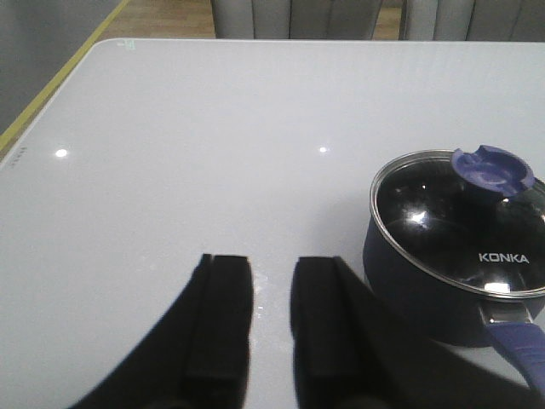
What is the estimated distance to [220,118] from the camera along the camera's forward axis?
24.65 inches

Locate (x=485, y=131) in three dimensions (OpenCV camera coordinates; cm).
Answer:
(30.7, -7.8, 60.8)

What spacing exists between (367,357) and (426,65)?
776mm

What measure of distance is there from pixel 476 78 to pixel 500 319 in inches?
21.68

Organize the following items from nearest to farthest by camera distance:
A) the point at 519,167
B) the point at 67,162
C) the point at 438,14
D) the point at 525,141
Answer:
the point at 519,167, the point at 67,162, the point at 525,141, the point at 438,14

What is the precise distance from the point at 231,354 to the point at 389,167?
344 millimetres

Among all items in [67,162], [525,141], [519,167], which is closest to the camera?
[519,167]

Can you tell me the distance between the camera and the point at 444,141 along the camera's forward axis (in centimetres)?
58.8

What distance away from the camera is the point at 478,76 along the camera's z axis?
2.420 ft

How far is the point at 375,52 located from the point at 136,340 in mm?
671

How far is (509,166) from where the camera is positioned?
334 millimetres

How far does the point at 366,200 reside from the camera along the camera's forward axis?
49.3 centimetres

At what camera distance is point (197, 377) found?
0.08 meters

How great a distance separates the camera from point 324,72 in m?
0.74

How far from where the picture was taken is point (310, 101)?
26.20 inches

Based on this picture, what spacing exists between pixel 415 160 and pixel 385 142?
177 millimetres

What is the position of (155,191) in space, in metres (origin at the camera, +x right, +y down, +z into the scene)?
(-0.142, 0.007, 0.505)

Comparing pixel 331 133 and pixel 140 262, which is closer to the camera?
pixel 140 262

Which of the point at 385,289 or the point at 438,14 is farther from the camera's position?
the point at 438,14

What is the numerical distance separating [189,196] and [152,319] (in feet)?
0.53

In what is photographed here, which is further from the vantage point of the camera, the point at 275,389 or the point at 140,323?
the point at 140,323

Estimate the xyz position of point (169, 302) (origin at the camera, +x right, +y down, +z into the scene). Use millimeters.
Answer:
(-96, 109, 391)

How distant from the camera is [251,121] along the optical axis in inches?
24.47
